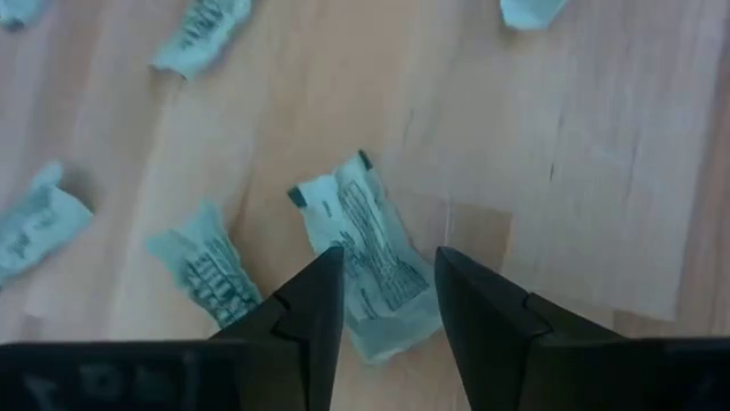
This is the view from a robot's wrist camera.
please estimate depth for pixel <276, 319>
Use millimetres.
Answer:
Maybe 64 millimetres.
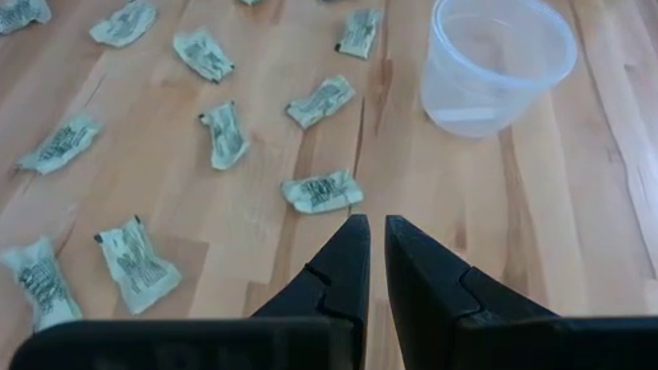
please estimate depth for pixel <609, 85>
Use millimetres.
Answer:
Maybe 386 millimetres.
